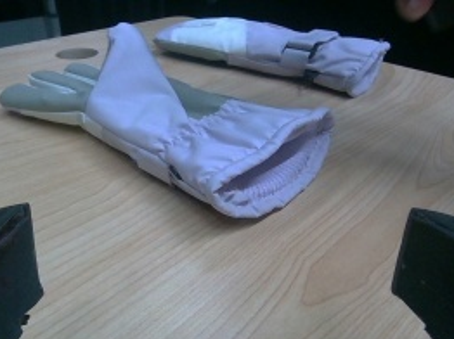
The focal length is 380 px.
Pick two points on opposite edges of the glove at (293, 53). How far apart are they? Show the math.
True size ~ 22.3 cm
Endpoints: (169, 28), (376, 70)
Size in the image = sqrt((376 - 169)**2 + (70 - 28)**2) = 211 px
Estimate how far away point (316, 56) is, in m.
0.35
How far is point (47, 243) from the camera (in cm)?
18.6
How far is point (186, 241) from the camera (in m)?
0.19
